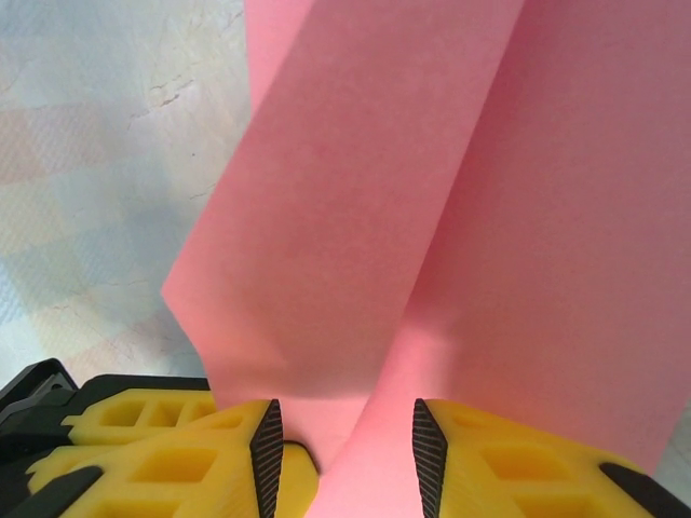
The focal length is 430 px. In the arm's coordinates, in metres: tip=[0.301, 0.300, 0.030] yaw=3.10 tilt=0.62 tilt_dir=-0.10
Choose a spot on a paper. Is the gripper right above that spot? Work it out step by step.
Paper: pixel (545, 318)
Spot straight below the gripper: (362, 404)
Offset right in the picture ≈ 0.032 m
Offset up in the picture ≈ 0.027 m
Picture right, in the arm's axes = (cos(yaw), sin(yaw)) = (cos(3.10), sin(3.10)) = (-0.999, 0.042)
Picture up, in the arm's axes = (-sin(yaw), cos(yaw)) = (-0.042, -0.999)
Move = offset right · picture right + offset up · picture up = 0.032 · (-0.999, 0.042) + 0.027 · (-0.042, -0.999) = (-0.033, -0.026) m
Goal = tip + move = (0.301, 0.300) + (-0.033, -0.026) = (0.268, 0.274) m
Length of the move = √((-0.033)² + (-0.026)²) = 0.042 m
Lined up (within 0.02 m)? 0.042 ≥ 0.02, so no
